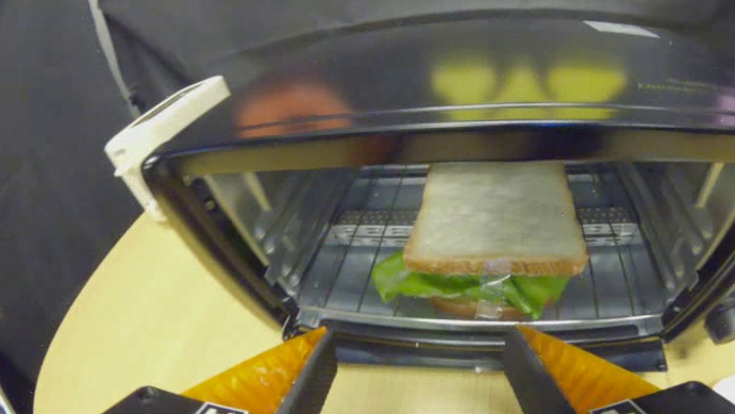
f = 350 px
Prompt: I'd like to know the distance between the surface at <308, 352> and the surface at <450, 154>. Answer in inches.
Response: 4.0

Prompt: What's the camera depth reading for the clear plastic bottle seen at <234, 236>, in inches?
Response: Can't see any clear plastic bottle

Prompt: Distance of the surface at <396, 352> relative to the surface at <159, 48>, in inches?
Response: 26.2

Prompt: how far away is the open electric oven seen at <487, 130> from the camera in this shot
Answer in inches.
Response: 4.1

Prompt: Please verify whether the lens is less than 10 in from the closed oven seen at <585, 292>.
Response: Not found

